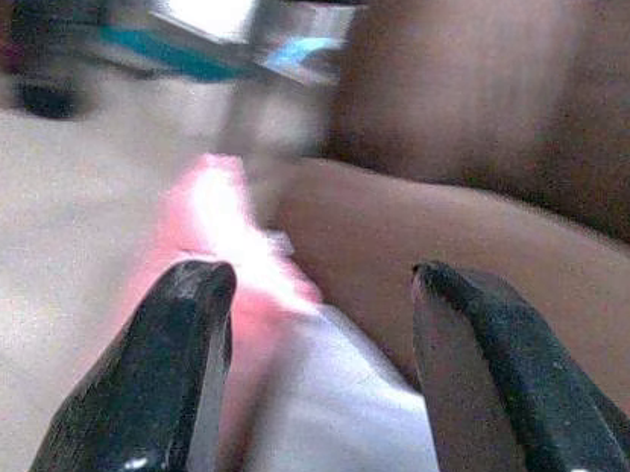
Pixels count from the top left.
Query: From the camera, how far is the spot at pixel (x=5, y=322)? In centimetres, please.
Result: 88.6 cm.
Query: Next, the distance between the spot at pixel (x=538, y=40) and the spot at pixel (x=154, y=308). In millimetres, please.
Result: 931 mm.
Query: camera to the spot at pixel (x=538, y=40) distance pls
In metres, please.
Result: 0.895 m.
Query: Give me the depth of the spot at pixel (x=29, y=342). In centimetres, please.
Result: 87.0 cm.
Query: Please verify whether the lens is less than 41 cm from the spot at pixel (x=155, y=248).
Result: Nope.
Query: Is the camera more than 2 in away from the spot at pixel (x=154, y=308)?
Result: Yep.
